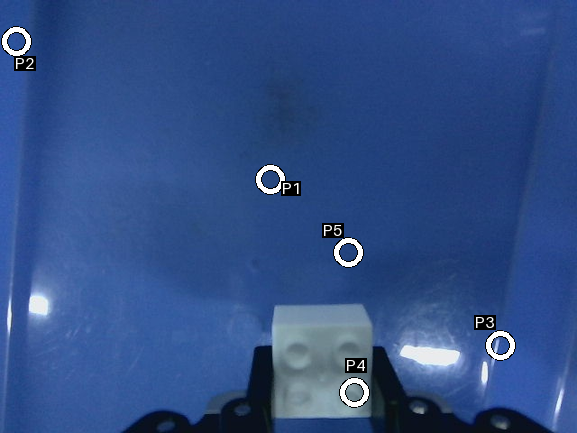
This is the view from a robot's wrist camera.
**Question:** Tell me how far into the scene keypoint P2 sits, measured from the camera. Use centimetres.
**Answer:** 17.3 centimeters

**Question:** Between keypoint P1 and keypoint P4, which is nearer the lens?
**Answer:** keypoint P4

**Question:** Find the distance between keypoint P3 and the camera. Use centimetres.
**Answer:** 17.8 centimeters

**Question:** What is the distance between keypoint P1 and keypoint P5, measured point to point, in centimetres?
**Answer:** 4.5 centimeters

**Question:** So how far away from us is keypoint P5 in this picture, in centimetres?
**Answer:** 17.9 centimeters

